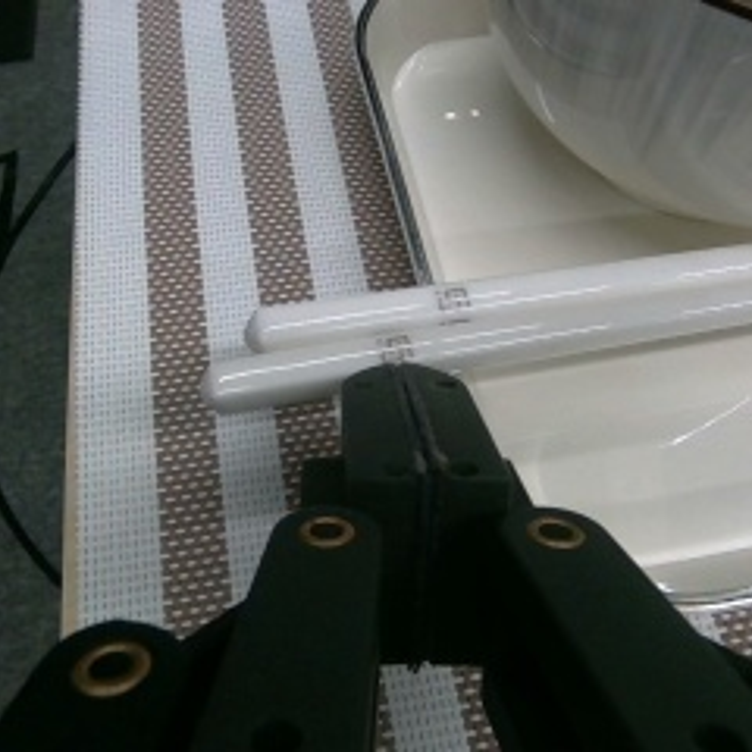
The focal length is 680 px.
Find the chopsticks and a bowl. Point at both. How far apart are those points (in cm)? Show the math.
Chopsticks: at (647, 296), depth ≈ 11.3 cm
Bowl: at (741, 126), depth ≈ 9.4 cm
Gap in the image plane ≈ 2.2 cm
Depth gap = 11.3 - 9.4 = 1.9 cm
Distance = √(gap in the image plane² + depth gap²) = √(2.2² + 1.9²) = 2.9 cm
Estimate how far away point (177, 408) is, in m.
0.132
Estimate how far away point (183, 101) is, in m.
0.168
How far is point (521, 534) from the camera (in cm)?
7.0
